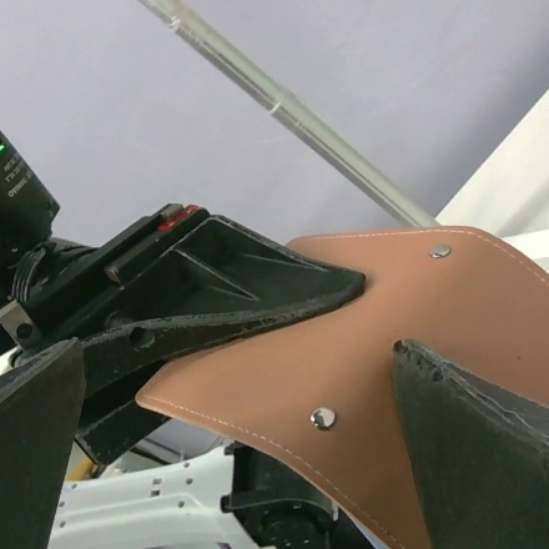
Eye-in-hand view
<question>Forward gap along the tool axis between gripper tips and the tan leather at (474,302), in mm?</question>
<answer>about 16 millimetres</answer>
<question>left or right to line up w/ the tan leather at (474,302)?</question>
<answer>right</answer>
